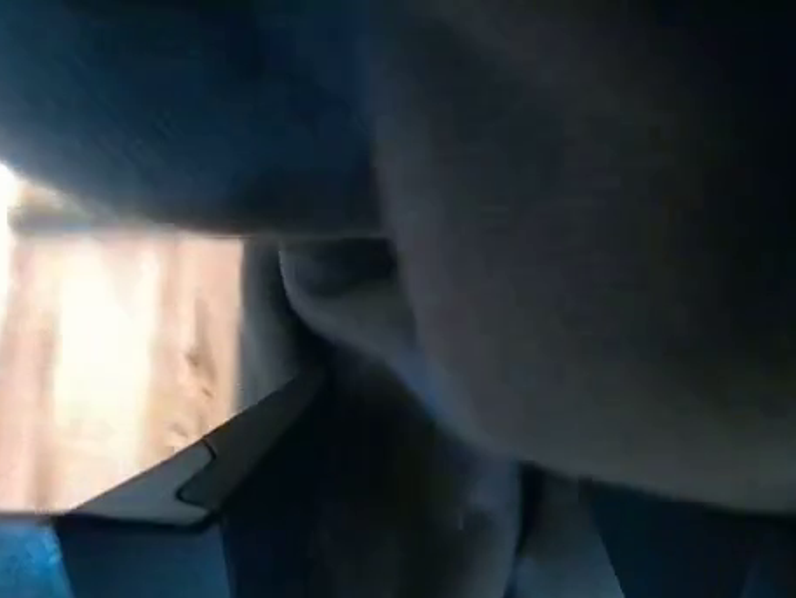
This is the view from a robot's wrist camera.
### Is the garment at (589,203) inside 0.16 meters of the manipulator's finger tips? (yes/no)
yes

